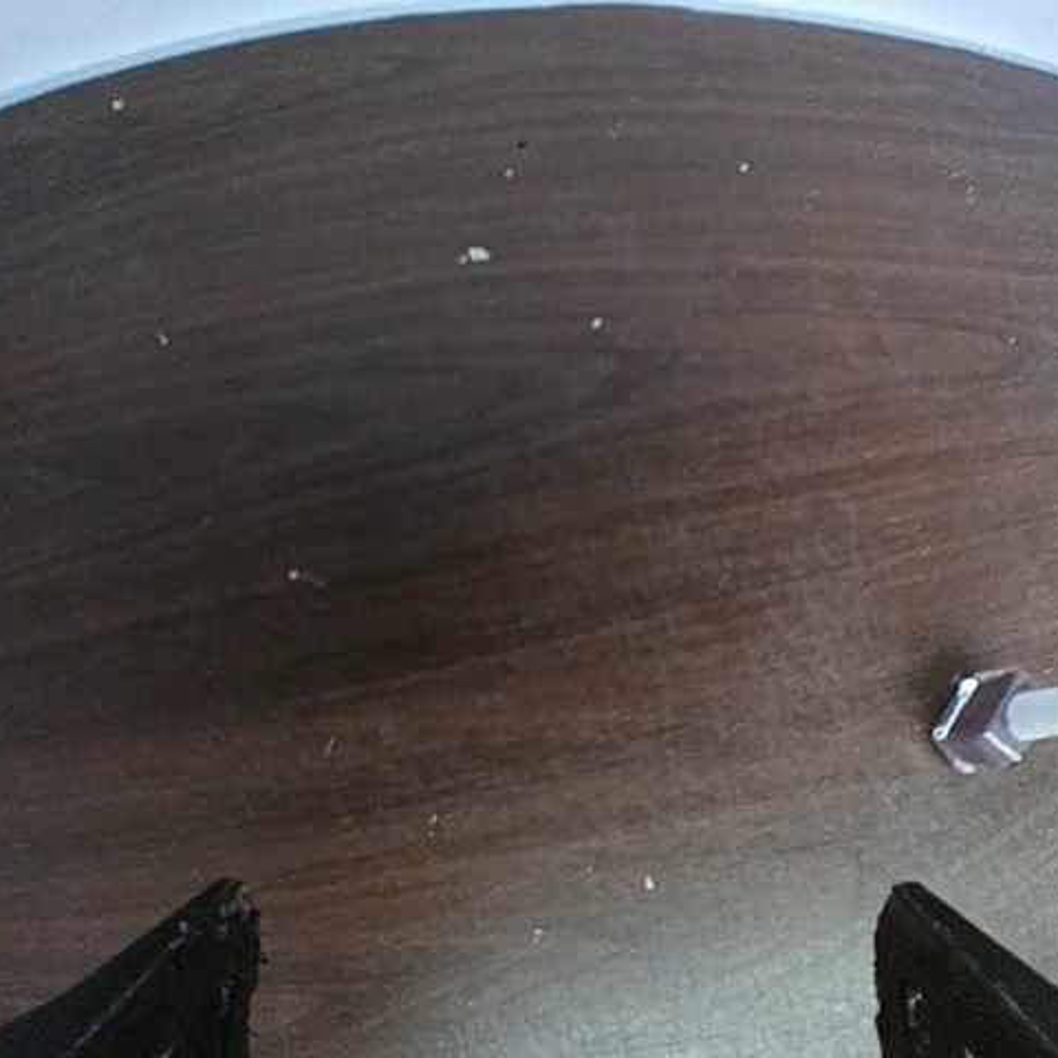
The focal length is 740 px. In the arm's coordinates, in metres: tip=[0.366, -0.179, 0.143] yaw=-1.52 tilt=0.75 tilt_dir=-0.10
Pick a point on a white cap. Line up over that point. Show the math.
White cap: pixel (1054, 710)
Spot straight below the gripper: (508, 851)
Error right in the picture ≈ 0.164 m
Error up in the picture ≈ 0.035 m
Picture right, in the arm's axes = (cos(yaw), sin(yaw)) = (cos(-1.52), sin(-1.52)) = (0.051, -0.999)
Picture up, in the arm's axes = (-sin(yaw), cos(yaw)) = (0.999, 0.051)
Move = error right · picture right + error up · picture up = 0.164 · (0.051, -0.999) + 0.035 · (0.999, 0.051) = (0.043, -0.162) m
New position = tip + move = (0.366, -0.179) + (0.043, -0.162) = (0.409, -0.341) m
Distance to move = √(0.043² + (-0.162)²) = 0.168 m
Lined up before the move (within 0.02 m)? 0.168 ≥ 0.02, so no
